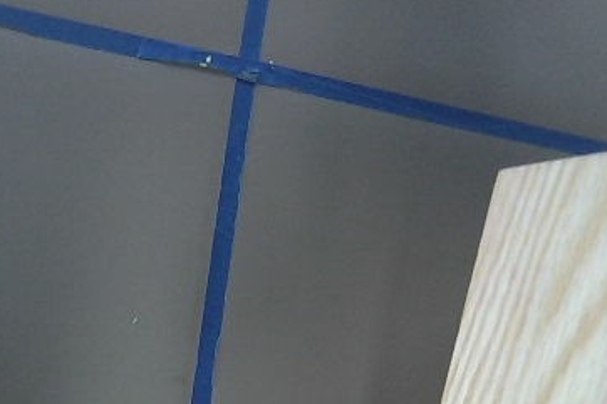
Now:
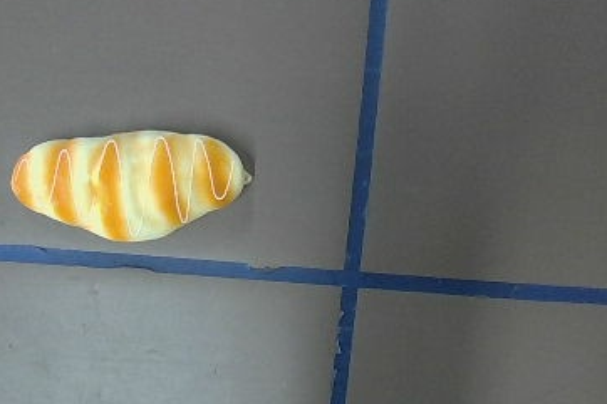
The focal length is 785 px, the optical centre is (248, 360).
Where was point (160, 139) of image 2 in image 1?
out of view
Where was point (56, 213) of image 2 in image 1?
out of view
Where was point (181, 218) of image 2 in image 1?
out of view
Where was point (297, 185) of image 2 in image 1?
out of view
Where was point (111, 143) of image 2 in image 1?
out of view
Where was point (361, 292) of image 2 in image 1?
out of view
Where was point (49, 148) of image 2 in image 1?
out of view
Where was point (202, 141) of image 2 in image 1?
out of view
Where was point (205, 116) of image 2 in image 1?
out of view
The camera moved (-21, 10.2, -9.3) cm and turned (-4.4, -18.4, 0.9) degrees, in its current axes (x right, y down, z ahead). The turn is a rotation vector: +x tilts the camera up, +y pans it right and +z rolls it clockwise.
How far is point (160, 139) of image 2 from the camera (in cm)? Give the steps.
Match in image 1: out of view, so can't triangulate
Estimated depth ≈ 43.5 cm
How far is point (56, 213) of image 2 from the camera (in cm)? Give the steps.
Match in image 1: out of view, so can't triangulate
Estimated depth ≈ 45.1 cm
